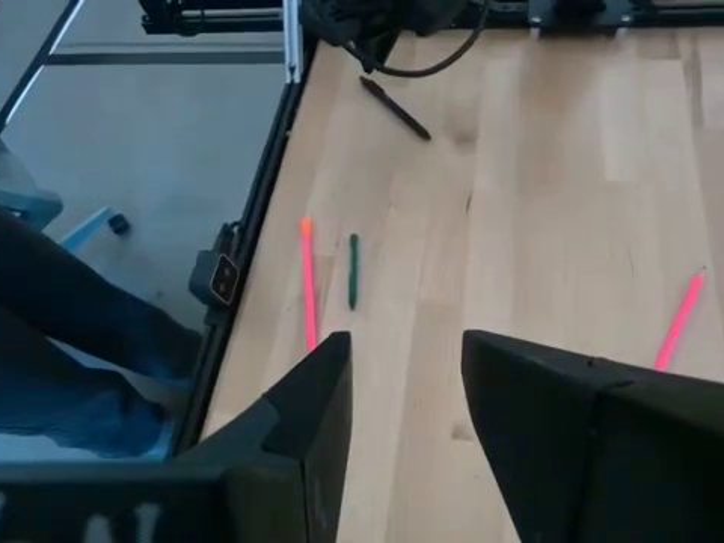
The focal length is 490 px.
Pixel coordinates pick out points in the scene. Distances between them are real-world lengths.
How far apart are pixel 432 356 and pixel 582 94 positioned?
38.3 centimetres

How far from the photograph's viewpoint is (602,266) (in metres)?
0.49

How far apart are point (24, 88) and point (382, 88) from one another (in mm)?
2380

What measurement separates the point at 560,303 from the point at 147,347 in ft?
3.21

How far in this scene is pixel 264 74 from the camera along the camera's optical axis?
2004 millimetres

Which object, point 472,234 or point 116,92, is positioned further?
point 116,92

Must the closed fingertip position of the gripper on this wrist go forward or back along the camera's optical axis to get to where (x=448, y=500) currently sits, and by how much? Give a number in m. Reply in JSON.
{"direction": "forward", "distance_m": 0.309}

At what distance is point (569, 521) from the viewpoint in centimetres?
6.3

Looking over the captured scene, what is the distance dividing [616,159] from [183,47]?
2.15 metres

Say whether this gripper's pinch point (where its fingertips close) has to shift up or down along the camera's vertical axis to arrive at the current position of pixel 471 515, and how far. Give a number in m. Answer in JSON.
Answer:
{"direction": "down", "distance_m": 0.189}

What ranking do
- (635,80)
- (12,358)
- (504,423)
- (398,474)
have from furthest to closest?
(12,358) → (635,80) → (398,474) → (504,423)

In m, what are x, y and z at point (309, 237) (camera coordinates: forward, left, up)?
(0.559, 0.060, 0.039)

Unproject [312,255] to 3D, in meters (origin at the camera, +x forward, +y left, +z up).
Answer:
(0.552, 0.055, 0.018)

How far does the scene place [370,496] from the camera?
0.43m

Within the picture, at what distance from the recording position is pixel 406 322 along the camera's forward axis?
49.7cm

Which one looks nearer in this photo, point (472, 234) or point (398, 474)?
point (398, 474)

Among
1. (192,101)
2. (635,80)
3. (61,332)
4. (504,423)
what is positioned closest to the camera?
(504,423)

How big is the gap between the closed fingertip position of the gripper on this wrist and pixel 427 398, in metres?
0.37

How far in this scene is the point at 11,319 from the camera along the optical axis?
837 millimetres

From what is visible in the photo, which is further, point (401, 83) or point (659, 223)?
point (401, 83)

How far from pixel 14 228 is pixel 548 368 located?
946mm

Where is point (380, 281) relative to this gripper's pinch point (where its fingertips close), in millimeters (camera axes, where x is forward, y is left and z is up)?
(414, -9, 7)

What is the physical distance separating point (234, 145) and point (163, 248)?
0.48 meters

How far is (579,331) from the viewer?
46.4 cm

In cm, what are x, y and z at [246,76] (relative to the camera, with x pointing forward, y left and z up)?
(201.9, 48.2, 81.6)

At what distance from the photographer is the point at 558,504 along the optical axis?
66 millimetres

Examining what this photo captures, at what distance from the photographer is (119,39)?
7.559ft
